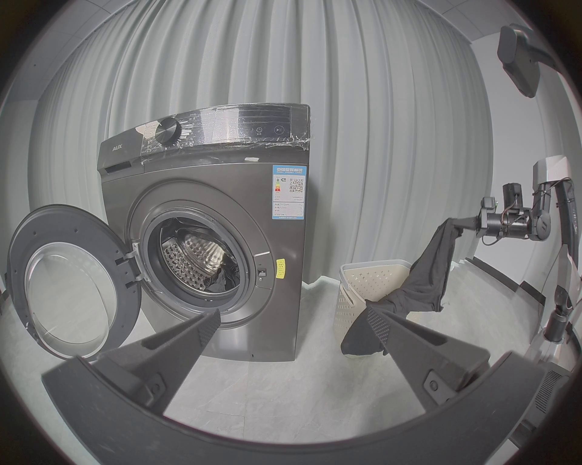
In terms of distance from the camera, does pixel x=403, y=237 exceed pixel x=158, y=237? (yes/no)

Yes

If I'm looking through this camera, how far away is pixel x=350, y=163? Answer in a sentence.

I'd estimate 32.8 inches.

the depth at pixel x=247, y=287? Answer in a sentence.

I'd say 15.5 inches.

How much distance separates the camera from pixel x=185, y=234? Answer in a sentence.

I'd say 25.9 inches.

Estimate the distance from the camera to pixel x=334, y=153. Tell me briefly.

Somewhere near 33.0 inches.

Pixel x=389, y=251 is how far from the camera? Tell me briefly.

About 40.6 inches from the camera.

